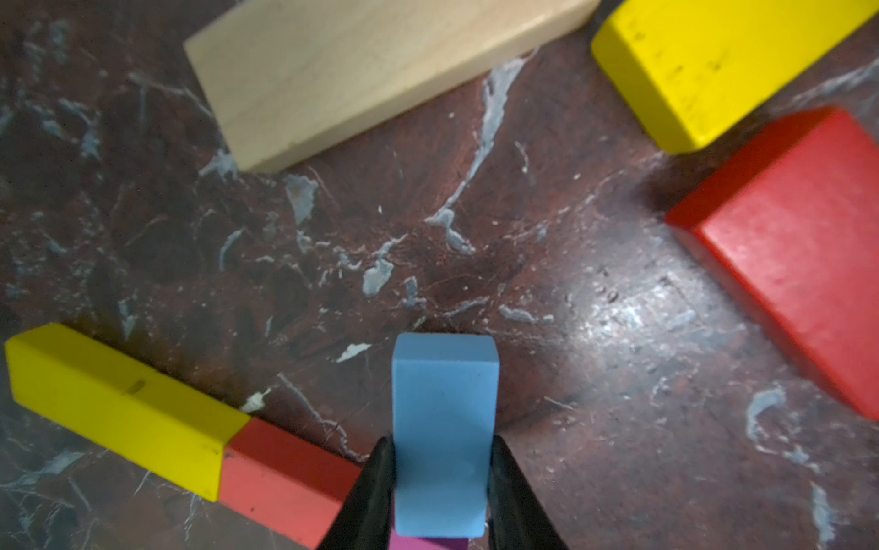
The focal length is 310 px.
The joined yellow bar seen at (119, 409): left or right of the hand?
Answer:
Left
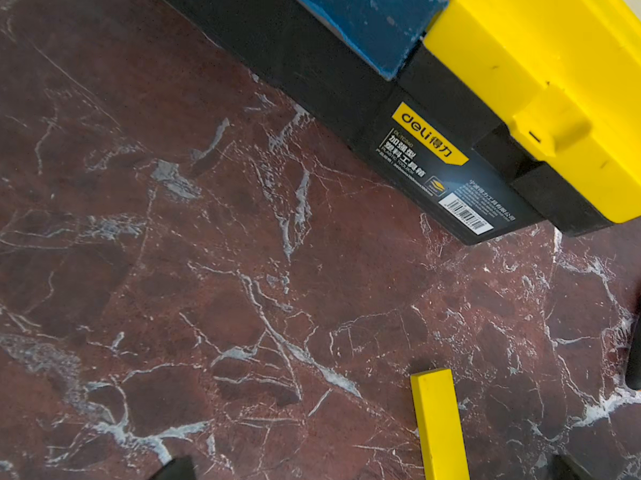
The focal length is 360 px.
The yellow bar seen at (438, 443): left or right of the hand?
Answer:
Right
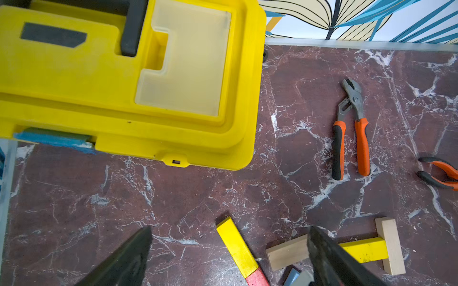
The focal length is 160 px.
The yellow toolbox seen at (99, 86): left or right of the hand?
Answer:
Left
